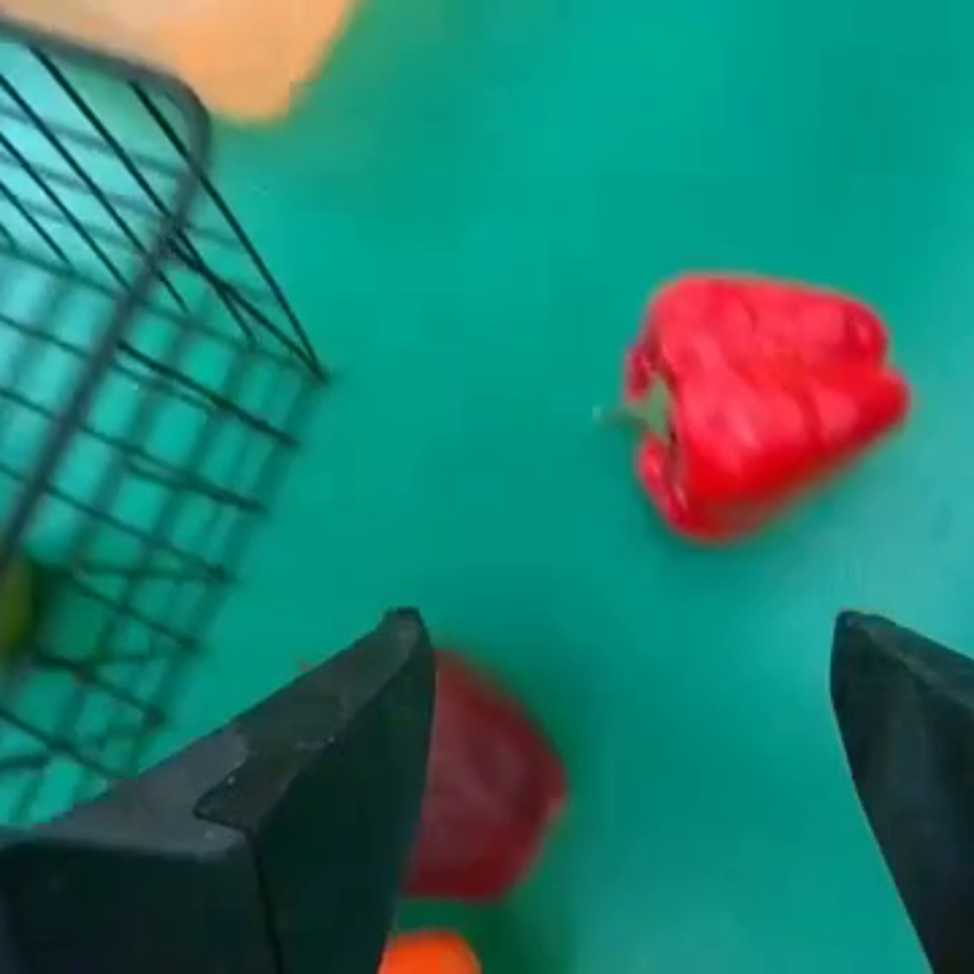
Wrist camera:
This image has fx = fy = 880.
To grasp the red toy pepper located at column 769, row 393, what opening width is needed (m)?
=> About 0.074 m
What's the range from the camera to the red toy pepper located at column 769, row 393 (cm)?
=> About 22.0 cm
